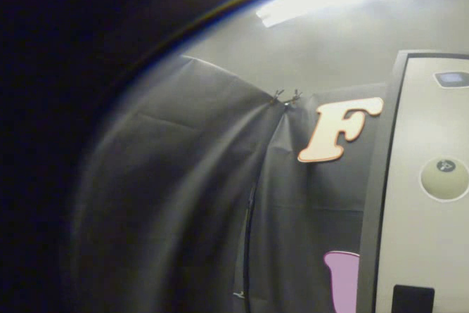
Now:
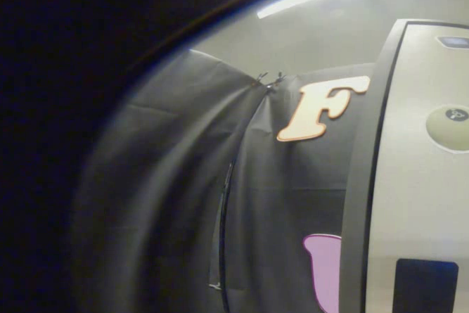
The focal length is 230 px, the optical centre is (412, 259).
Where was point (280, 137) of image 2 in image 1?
[300, 158]
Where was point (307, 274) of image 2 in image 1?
[327, 287]
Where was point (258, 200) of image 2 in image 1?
[281, 217]
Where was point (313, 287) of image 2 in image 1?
[331, 299]
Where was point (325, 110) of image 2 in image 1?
[341, 133]
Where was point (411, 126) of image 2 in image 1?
[409, 178]
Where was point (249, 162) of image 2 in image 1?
[272, 180]
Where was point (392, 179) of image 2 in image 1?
[394, 225]
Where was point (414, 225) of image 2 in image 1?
[410, 261]
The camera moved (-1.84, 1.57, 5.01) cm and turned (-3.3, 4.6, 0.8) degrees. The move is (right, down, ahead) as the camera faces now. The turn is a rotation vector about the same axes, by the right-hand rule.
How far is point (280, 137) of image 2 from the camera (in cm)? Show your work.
Same point in image 1: (300, 158)
Lens distortion: too large to triangulate
Depth by eye ≈ 54.4 cm
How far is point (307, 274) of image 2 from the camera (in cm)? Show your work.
Same point in image 1: (327, 287)
Lens distortion: too large to triangulate
Depth by eye ≈ 57.4 cm
